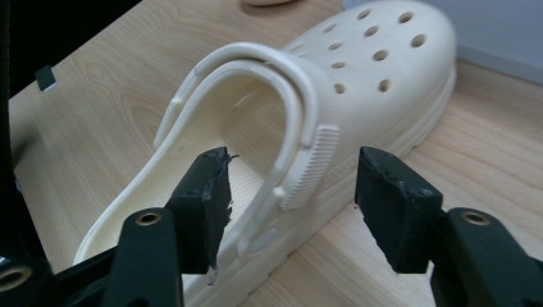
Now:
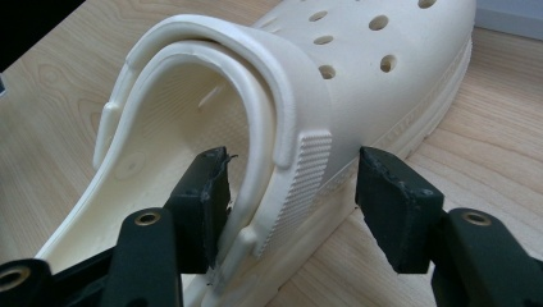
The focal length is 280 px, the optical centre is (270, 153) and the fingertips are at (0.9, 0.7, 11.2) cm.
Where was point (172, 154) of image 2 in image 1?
[209, 143]
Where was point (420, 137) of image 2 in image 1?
[409, 146]
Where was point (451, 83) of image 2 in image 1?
[436, 105]
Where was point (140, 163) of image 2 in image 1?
[187, 147]
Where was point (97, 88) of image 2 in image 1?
[138, 86]
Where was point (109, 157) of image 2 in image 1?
[168, 140]
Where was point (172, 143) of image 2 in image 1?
[211, 135]
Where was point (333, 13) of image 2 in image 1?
[346, 45]
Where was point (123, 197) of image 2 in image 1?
[168, 174]
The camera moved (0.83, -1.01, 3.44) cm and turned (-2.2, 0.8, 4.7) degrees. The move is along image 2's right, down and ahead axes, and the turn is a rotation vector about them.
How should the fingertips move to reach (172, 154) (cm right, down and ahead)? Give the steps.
Match in image 1: (209, 143)
Lens distortion: small
Corrected for the turn = (209, 143) rotated by (2.2, -0.8, -4.7) degrees = (204, 137)
Disparity in x = 204 - 172 = 32 px
Pixels from centre = 204 - 270 = -66 px
Depth = (focal length × move right - pixels from centre × move ahead) / disparity = (280 × 0.83 - (-66) × 3.44) / 32 = (232.4 - (-227.04)) / 32 = 459.44 / 32 = 14.4 cm
Right of the camera = (x - centre x) × depth / focal length = (172 - 270) × 14.4 / 280 = -5.0 cm
Down from the camera = (y - centre y) × depth / focal length = (154 - 153) × 14.4 / 280 = 0.1 cm
Offset = (right, down, depth) - fingertips = (-5.0, 0.1, 14.4) - (0.9, 0.7, 11.2) = (-5.9, -0.6, 3.2) cm
Between the fingers? no
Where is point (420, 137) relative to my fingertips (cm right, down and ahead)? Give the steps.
Match in image 1: (409, 146)
Lens distortion: small
Corrected for the turn = (409, 146) rotated by (2.2, -0.8, -4.7) degrees = (403, 124)
Disparity in x = 403 - 420 = -17 px
Pixels from centre = 403 - 270 = 133 px
Depth = (focal length × move right - pixels from centre × move ahead) / disparity = (280 × 0.83 - 133 × 3.44) / (-17) = (232.4 - 457.52) / (-17) = -225.12 / (-17) = 13.2 cm
Right of the camera = (x - centre x) × depth / focal length = (420 - 270) × 13.2 / 280 = 7.1 cm
Down from the camera = (y - centre y) × depth / focal length = (137 - 153) × 13.2 / 280 = -0.8 cm
Offset = (right, down, depth) - fingertips = (7.1, -0.8, 13.2) - (0.9, 0.7, 11.2) = (6.2, -1.5, 2.0) cm
Between the fingers? no
